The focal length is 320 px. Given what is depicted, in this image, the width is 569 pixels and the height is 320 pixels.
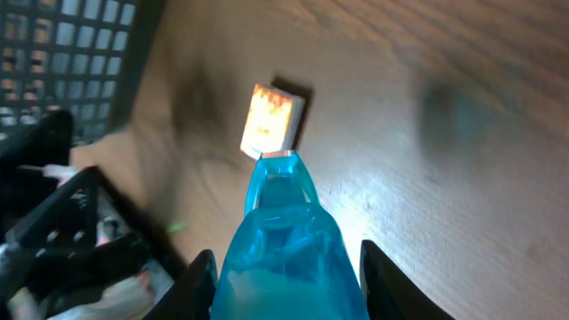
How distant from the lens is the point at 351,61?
289mm

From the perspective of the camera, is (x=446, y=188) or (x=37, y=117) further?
(x=37, y=117)

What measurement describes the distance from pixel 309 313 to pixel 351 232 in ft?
0.804

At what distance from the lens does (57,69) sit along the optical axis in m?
0.363

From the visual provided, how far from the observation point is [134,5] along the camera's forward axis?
38.7 cm

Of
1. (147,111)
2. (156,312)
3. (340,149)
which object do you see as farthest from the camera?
(147,111)

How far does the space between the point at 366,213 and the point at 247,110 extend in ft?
0.569

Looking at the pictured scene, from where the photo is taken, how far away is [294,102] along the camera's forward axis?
30.3 centimetres

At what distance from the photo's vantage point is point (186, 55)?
409mm

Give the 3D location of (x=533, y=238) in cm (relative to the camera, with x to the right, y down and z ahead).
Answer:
(18.0, 5.7, 23.1)

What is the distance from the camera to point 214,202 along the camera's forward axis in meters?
0.417

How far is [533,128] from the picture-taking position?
0.731ft

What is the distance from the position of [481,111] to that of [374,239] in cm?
14.2

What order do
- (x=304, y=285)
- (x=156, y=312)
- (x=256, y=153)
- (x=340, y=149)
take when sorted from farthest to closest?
(x=256, y=153) > (x=340, y=149) > (x=304, y=285) > (x=156, y=312)

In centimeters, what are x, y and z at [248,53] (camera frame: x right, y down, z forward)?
(-4.1, -11.9, 35.3)

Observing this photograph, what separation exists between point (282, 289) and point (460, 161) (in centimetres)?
22.2

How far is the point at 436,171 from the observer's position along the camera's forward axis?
26.2 centimetres

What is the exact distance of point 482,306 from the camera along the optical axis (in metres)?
0.256

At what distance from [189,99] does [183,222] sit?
177 millimetres

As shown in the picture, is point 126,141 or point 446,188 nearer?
point 446,188

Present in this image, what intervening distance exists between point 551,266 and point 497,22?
0.179m

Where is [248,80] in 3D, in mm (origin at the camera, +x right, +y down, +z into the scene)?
(-41, -90, 357)

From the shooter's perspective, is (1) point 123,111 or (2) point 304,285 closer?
(2) point 304,285
